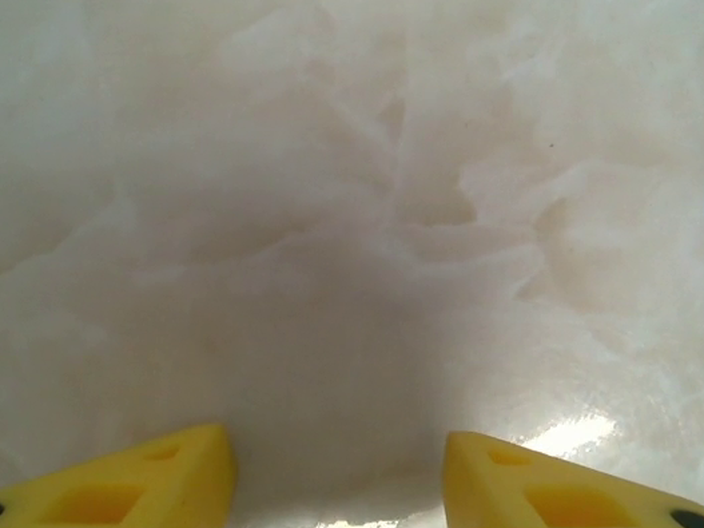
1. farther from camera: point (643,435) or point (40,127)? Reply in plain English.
In terms of distance to the camera, between point (643,435) and point (40,127) the larger belongs to point (643,435).
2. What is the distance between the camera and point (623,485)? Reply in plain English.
Seen from the camera, point (623,485) lies at a depth of 7.2 cm.
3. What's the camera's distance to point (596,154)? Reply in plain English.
In camera coordinates, point (596,154) has a depth of 9.7 cm.
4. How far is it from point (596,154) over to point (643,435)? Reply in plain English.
The straight-line distance between point (596,154) and point (643,435) is 5.6 cm.
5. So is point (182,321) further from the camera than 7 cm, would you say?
yes
